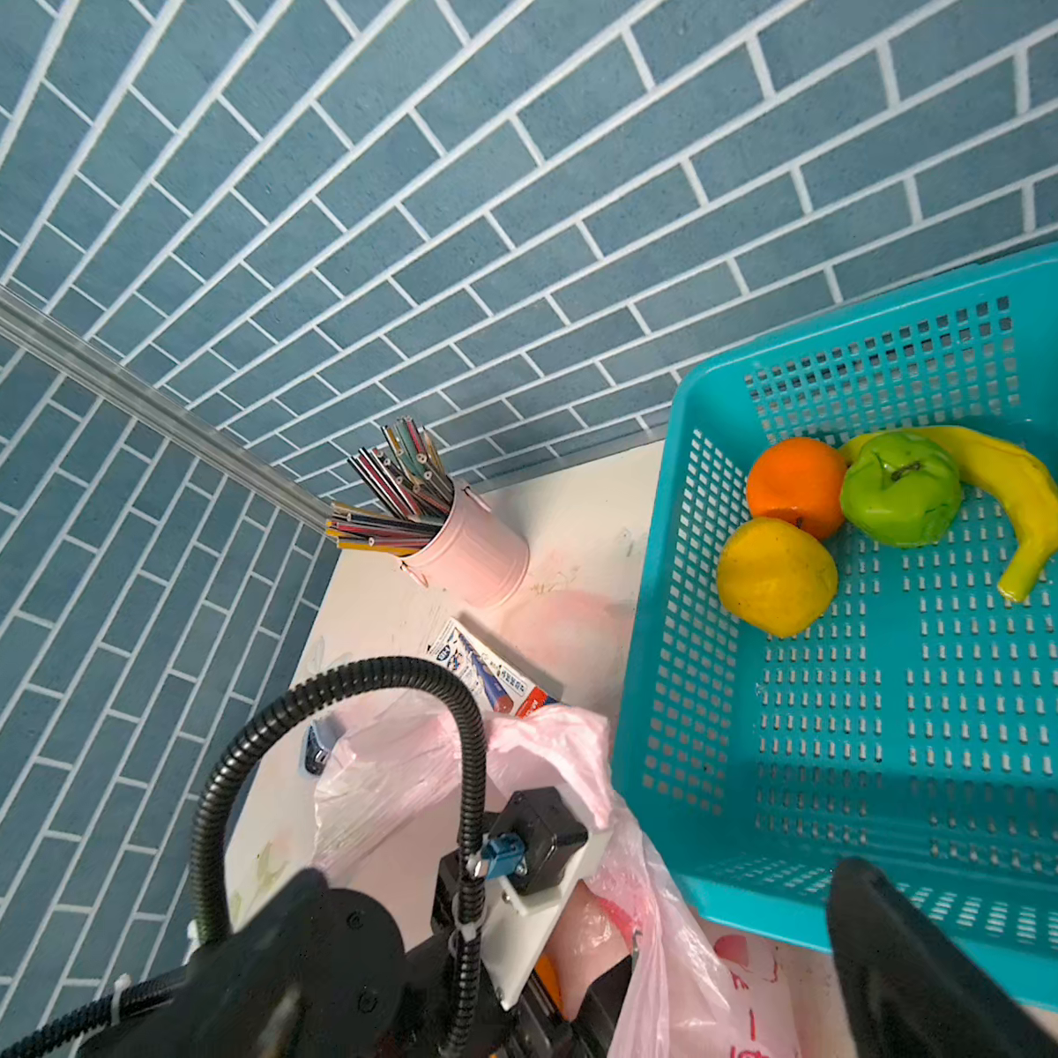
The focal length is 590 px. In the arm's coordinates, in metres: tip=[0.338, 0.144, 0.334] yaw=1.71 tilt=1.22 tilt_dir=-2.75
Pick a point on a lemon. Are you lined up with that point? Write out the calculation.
Lemon: at (776, 576)
Where the gripper would land if lowered straight down: (923, 1007)
Gap right in the image ≈ -0.002 m
Gap up in the image ≈ 0.208 m
Image right, in the arm's axes = (cos(yaw), sin(yaw)) = (cos(1.71), sin(1.71)) = (-0.139, 0.990)
Image up, in the arm's axes = (-sin(yaw), cos(yaw)) = (-0.990, -0.139)
Move = gap right × image right + gap up × image up = -0.002 × (-0.139, 0.990) + 0.208 × (-0.990, -0.139) = (-0.206, -0.031) m
New position = tip + move = (0.338, 0.144) + (-0.206, -0.031) = (0.132, 0.113) m
Distance to move = √((-0.206)² + (-0.031)²) = 0.208 m
Lined up (within 0.02 m)? 0.208 ≥ 0.02, so no
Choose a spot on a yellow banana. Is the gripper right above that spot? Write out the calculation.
Yellow banana: at (1021, 514)
Where the gripper would land if lowered straight down: (923, 1007)
Gap right in the image ≈ 0.136 m
Gap up in the image ≈ 0.221 m
Image right, in the arm's axes = (cos(yaw), sin(yaw)) = (cos(1.71), sin(1.71)) = (-0.139, 0.990)
Image up, in the arm's axes = (-sin(yaw), cos(yaw)) = (-0.990, -0.139)
Move = gap right × image right + gap up × image up = 0.136 × (-0.139, 0.990) + 0.221 × (-0.990, -0.139) = (-0.238, 0.104) m
New position = tip + move = (0.338, 0.144) + (-0.238, 0.104) = (0.100, 0.248) m
Distance to move = √((-0.238)² + 0.104²) = 0.260 m
Lined up (within 0.02 m)? 0.260 ≥ 0.02, so no
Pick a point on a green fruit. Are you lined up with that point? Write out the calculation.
Green fruit: at (899, 489)
Where the gripper would land if lowered straight down: (923, 1007)
Gap right in the image ≈ 0.081 m (measured in the arm's xy plane; from this camera angle, the point appears left of the landing spot)
Gap up in the image ≈ 0.241 m
Image right, in the arm's axes = (cos(yaw), sin(yaw)) = (cos(1.71), sin(1.71)) = (-0.139, 0.990)
Image up, in the arm's axes = (-sin(yaw), cos(yaw)) = (-0.990, -0.139)
Move = gap right × image right + gap up × image up = 0.081 × (-0.139, 0.990) + 0.241 × (-0.990, -0.139) = (-0.250, 0.047) m
New position = tip + move = (0.338, 0.144) + (-0.250, 0.047) = (0.088, 0.191) m
Distance to move = √((-0.250)² + 0.047²) = 0.254 m
Lined up (within 0.02 m)? 0.254 ≥ 0.02, so no
